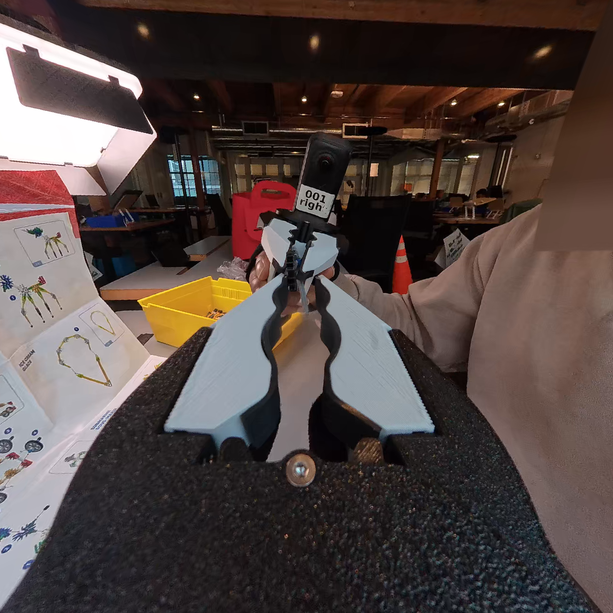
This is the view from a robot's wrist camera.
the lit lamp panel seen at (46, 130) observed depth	0.5 m
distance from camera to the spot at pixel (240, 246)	1.0 m
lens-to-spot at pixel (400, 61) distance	3.3 m
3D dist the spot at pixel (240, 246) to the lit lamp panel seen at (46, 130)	0.6 m
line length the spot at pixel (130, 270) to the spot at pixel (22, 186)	3.5 m
